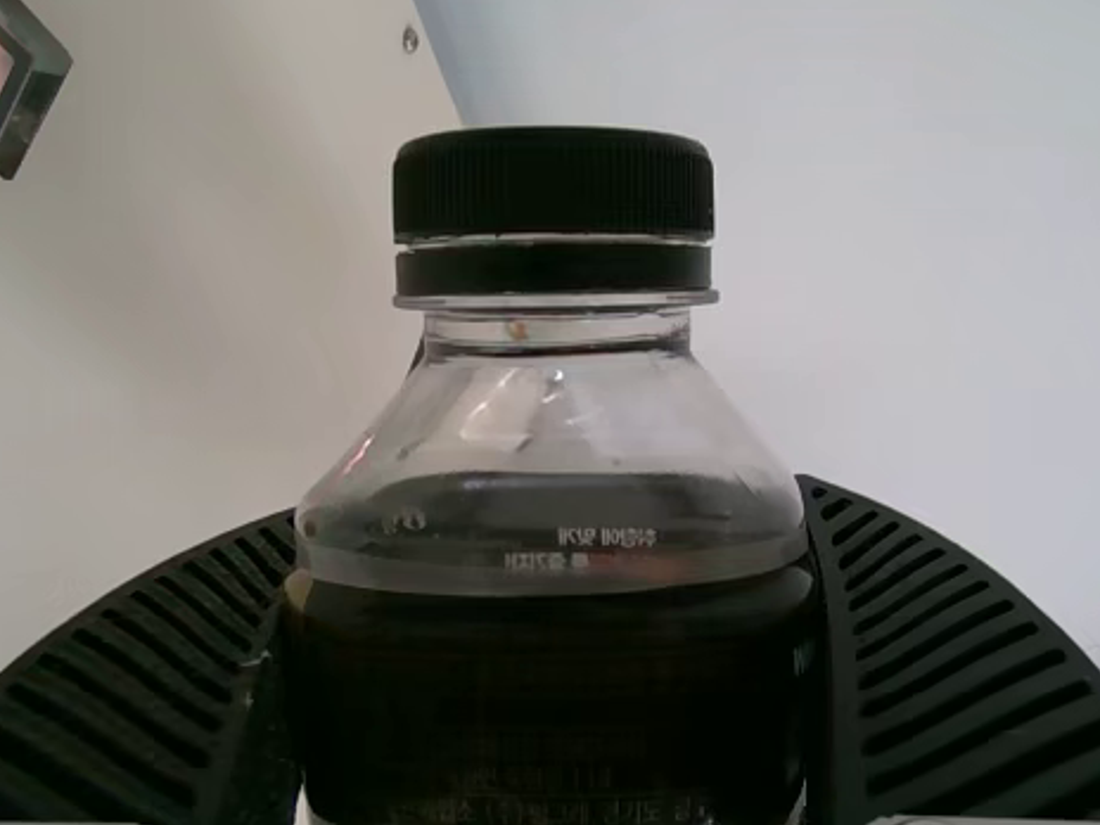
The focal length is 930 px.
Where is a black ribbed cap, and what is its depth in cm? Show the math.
Position in the image: (491, 181)
Edge pixels: (394, 186), (711, 183)
Span in the image = sqrt((711 - 394)^2 + (186 - 183)^2) = 317 px
True span ≈ 3.5 cm
Depth = focal length * true span / span in the image = 930 * 3.5 / 317 = 10.3 cm
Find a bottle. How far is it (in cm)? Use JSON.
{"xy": [548, 622], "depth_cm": 8.8}
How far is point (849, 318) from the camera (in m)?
0.699
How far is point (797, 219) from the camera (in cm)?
64.1
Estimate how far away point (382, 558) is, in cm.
9.5
